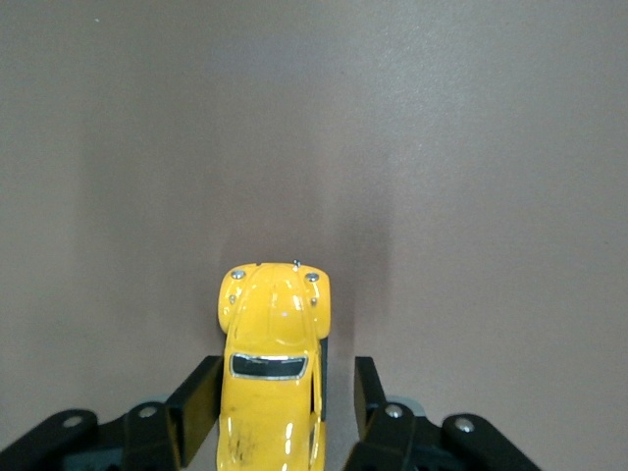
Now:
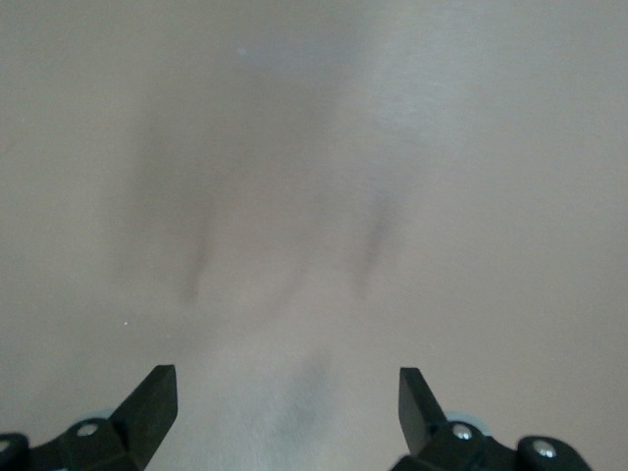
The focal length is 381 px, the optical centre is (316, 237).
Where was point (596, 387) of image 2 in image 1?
out of view
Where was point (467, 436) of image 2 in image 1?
on the gripper
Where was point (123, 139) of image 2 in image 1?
out of view
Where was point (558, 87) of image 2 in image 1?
out of view
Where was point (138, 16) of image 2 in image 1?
[143, 341]
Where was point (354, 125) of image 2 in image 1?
[418, 378]
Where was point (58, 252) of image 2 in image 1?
out of view
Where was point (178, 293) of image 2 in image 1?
out of view
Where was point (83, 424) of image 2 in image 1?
on the gripper
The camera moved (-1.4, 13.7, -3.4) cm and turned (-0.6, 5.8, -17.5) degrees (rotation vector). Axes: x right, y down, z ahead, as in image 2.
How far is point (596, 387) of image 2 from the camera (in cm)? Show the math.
Match in image 1: out of view, so can't triangulate
Depth by eye ≈ 23.6 cm
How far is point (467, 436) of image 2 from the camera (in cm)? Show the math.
Match in image 1: it moves with the camera, so can't triangulate
Depth by eye ≈ 10.1 cm
